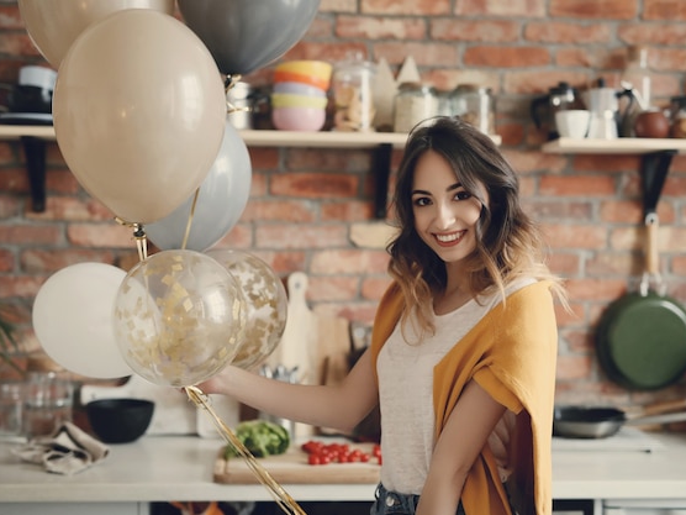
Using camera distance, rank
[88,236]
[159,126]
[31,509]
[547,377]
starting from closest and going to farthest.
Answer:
[159,126] < [547,377] < [31,509] < [88,236]

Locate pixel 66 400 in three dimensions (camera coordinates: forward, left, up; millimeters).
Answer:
(2432, 796, -411)

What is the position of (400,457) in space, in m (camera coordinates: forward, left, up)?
(1.60, -0.11, -0.38)

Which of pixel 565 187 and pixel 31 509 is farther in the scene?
pixel 565 187

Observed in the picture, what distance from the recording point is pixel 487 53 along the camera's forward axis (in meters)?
2.56

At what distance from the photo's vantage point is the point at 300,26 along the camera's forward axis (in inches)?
53.1

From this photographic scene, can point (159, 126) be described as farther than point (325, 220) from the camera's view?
No

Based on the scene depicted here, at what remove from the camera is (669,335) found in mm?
2546

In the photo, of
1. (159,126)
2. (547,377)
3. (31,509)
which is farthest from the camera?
(31,509)

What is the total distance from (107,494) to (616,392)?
5.04ft

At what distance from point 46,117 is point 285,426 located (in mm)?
1070

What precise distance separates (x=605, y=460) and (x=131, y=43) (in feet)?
5.61

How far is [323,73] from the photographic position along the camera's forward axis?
2380mm

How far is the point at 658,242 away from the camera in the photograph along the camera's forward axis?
2.61 meters

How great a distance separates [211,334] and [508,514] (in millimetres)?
684

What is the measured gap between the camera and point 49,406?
2.40 m

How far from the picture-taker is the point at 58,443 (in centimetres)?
216

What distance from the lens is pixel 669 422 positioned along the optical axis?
257 centimetres

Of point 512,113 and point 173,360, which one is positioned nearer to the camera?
point 173,360

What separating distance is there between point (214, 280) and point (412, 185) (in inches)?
23.0

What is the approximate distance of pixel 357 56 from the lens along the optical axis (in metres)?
2.50

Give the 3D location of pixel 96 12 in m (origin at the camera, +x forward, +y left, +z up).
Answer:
(1.22, 0.36, 0.35)

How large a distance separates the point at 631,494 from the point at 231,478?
3.17ft
